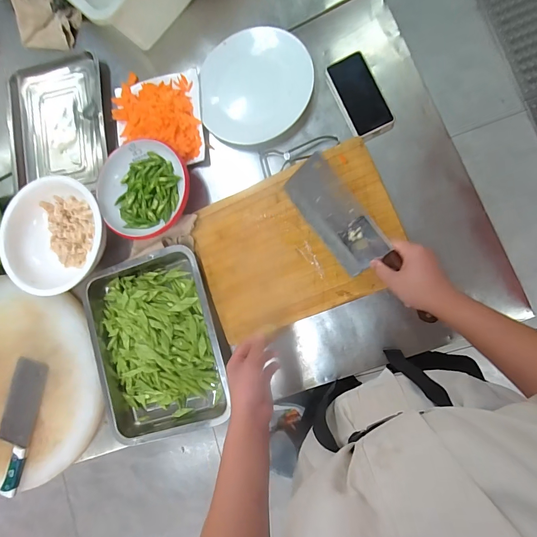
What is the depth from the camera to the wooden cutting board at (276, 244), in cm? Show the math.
Opposite edges: (208, 284), (392, 203)
Physical size parallel to the image plane ≈ 38.4 cm
Size in the image = √((392 - 208)² + (284 - 203)²) = 201 px
Focal length ≈ 340 px
Distance from the camera = focal length · physical size / size in the image = 340 · 38.4 / 201 = 65.0 cm
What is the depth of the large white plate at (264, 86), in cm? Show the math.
Opposite edges: (256, 27), (256, 145)
Physical size parallel to the image plane ≈ 24.4 cm
Size in the image = 145 - 27 = 118 px
Distance from the camera = focal length · physical size / size in the image = 340 · 24.4 / 118 = 70.3 cm
